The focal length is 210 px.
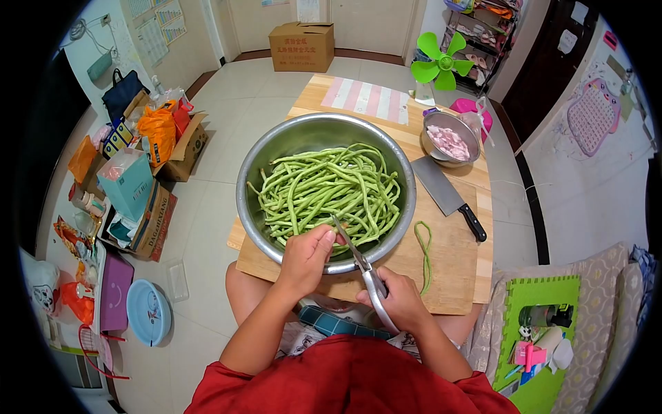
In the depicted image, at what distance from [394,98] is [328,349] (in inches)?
31.76

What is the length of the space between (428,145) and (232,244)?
60.2 centimetres

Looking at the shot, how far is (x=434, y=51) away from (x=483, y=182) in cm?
47.3

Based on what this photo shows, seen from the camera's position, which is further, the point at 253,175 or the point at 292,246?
the point at 253,175

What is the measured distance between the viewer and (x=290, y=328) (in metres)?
0.433

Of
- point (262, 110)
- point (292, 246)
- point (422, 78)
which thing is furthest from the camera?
point (262, 110)

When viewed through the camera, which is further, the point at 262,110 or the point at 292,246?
the point at 262,110

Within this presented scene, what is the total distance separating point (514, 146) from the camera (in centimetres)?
150.1

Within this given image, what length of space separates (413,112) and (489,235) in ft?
1.612

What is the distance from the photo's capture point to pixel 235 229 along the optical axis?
47.1cm

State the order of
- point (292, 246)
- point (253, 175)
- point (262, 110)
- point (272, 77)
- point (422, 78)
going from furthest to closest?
point (272, 77)
point (262, 110)
point (422, 78)
point (253, 175)
point (292, 246)

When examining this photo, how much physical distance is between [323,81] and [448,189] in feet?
1.949

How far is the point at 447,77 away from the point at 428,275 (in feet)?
2.178

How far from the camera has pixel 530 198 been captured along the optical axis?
1.174 m

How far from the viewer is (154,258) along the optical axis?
0.877m

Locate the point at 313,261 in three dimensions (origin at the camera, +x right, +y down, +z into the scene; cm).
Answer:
(-3.5, 6.8, 26.0)

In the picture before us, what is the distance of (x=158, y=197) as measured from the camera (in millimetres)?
844

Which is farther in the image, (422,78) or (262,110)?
(262,110)

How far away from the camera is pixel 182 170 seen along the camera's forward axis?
1047 millimetres

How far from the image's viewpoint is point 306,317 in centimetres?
63.5

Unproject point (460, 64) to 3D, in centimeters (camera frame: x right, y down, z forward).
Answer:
(42.7, -51.2, 53.8)

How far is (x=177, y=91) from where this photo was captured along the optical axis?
2.768ft

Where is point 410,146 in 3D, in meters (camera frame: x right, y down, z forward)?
(0.210, -0.183, 0.599)
